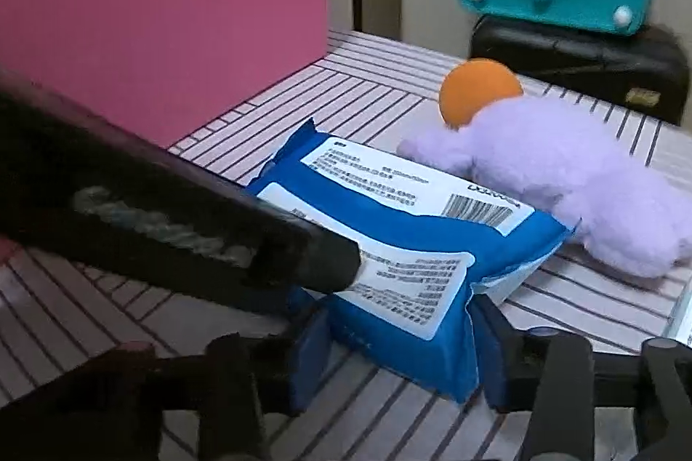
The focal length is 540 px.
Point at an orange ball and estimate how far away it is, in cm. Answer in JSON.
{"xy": [473, 83], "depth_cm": 24.7}
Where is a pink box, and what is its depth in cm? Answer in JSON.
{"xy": [158, 8], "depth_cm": 21.9}
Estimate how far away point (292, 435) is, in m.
0.139
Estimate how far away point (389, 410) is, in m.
0.148
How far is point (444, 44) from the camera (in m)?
1.073
